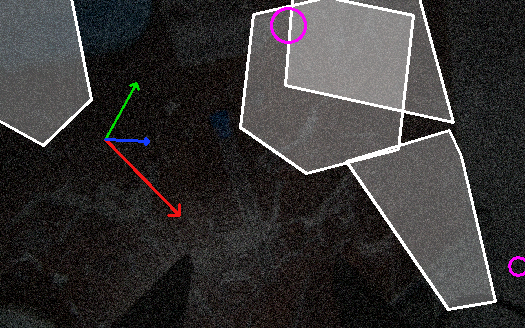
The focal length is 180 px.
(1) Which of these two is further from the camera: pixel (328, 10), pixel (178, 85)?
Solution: pixel (328, 10)
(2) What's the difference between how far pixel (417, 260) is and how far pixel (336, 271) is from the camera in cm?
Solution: 19.4cm
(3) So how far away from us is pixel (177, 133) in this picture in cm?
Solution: 15.4cm
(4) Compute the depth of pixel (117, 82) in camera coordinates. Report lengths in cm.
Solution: 13.8cm
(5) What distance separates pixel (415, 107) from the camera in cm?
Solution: 26.0cm
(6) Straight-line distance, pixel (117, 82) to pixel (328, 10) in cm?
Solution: 21.3cm
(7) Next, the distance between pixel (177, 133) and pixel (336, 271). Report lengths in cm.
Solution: 14.4cm
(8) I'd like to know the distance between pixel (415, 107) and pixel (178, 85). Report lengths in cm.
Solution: 30.6cm
